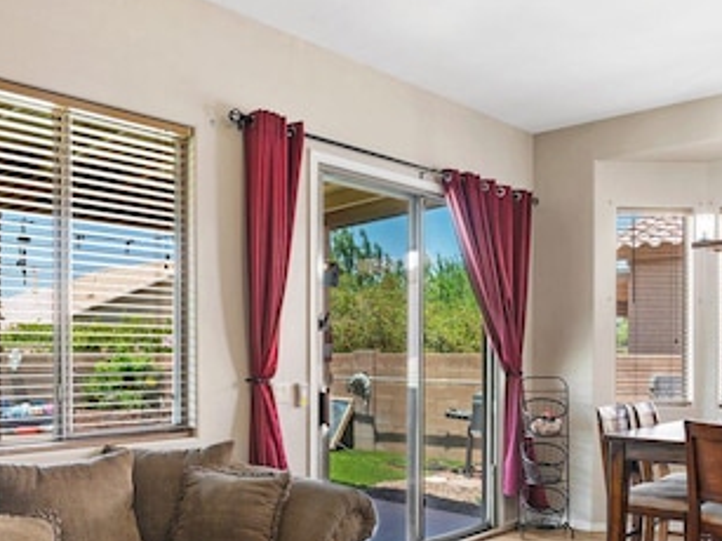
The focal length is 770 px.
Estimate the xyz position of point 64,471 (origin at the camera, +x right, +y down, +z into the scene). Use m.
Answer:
(-1.11, 0.76, 2.86)

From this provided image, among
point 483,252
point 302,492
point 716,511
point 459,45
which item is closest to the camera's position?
point 302,492

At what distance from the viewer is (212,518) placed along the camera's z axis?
111 inches

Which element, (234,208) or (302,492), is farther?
(234,208)

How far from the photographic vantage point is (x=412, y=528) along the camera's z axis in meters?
4.75

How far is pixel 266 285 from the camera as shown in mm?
3878

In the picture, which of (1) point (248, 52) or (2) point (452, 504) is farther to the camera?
(2) point (452, 504)

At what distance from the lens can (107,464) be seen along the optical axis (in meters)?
2.97

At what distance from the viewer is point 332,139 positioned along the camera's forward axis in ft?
14.5

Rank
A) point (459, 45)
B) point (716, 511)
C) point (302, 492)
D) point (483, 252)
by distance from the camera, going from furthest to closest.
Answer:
1. point (483, 252)
2. point (459, 45)
3. point (716, 511)
4. point (302, 492)

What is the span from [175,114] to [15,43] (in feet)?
2.39

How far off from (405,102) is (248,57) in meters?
1.24

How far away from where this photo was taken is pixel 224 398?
3.76 metres

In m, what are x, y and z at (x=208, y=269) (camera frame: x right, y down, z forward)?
(-0.74, 0.01, 3.77)

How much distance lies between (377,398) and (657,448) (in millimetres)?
1716

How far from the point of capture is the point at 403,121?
4.92 m

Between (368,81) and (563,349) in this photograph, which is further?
(563,349)

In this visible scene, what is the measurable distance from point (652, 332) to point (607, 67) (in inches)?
81.3

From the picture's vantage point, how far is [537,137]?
6.07 metres

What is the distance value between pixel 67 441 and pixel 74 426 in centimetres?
7

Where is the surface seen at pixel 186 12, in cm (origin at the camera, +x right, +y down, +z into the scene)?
(-81, -119, 382)

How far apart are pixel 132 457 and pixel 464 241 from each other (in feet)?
9.34

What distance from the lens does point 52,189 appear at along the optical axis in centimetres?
337
